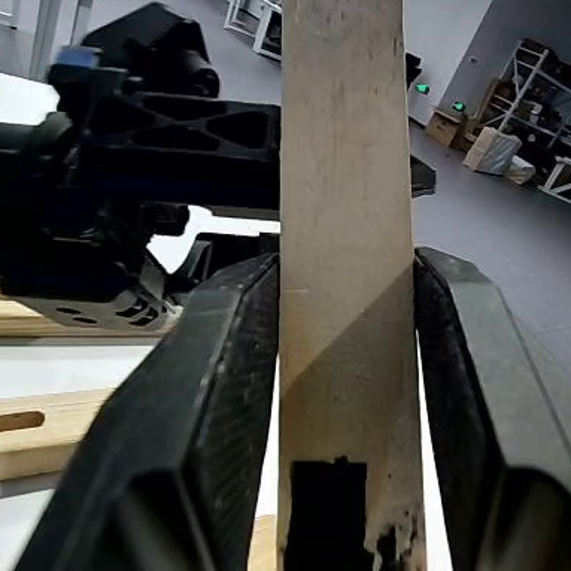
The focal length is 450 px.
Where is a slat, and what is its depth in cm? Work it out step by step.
Location: (346, 82)
Endpoints: (282, 223), (412, 223)
Size in the image = 412 - 282 = 130 px
Physical size ~ 2.9 cm
Distance from the camera = focal length * physical size / size in the image = 450 * 2.9 / 130 = 10.0 cm
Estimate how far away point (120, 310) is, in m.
0.14
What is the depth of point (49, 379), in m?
0.27
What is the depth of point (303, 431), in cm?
9.0
